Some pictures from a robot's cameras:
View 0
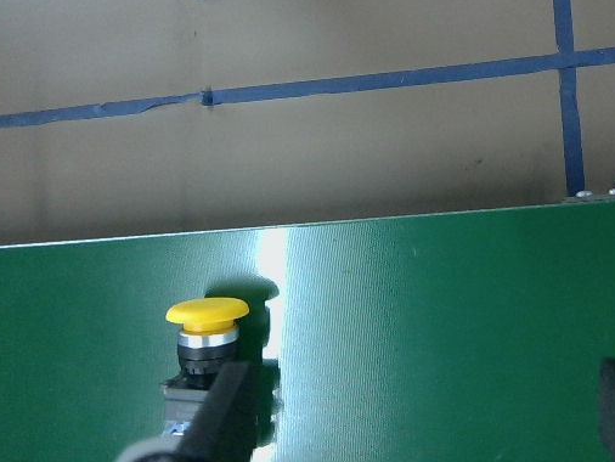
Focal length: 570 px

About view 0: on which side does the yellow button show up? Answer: Left.
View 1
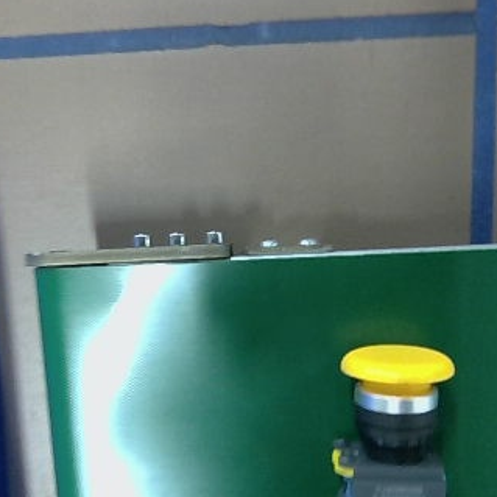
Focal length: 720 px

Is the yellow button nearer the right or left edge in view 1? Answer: Right.
